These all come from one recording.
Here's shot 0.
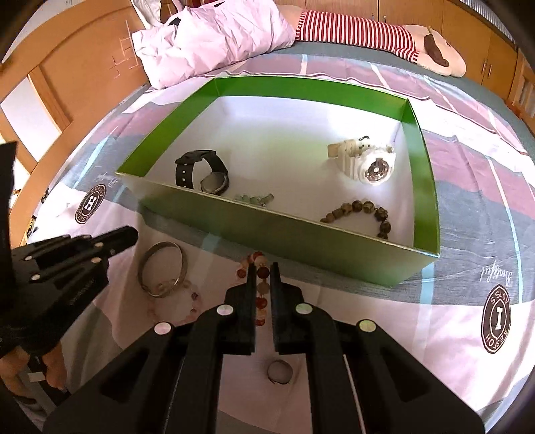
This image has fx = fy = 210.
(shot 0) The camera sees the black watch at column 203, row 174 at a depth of 24 centimeters.
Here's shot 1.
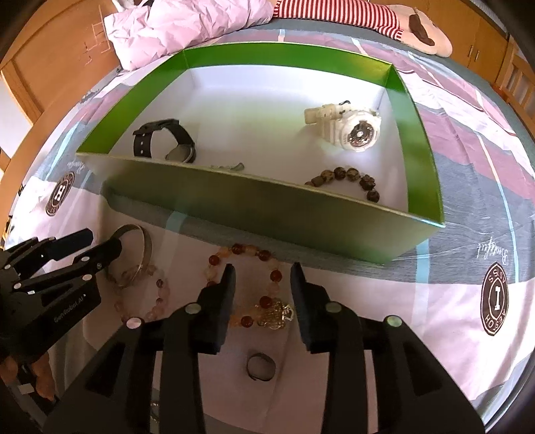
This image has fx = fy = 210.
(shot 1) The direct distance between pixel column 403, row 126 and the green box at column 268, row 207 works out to 14 centimeters.
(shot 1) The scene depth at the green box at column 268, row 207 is 11 centimeters.
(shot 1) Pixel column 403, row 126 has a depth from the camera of 13 centimeters.
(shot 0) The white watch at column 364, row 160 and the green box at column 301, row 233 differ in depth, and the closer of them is the green box.
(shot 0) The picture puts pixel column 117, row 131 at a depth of 36 centimeters.
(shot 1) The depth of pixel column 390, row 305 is 12 centimeters.
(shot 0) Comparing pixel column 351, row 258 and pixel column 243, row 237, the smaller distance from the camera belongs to pixel column 351, row 258.
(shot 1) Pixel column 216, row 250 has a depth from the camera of 15 centimeters.
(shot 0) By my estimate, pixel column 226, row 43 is 42 centimeters from the camera.
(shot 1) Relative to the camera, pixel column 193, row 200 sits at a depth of 13 centimeters.
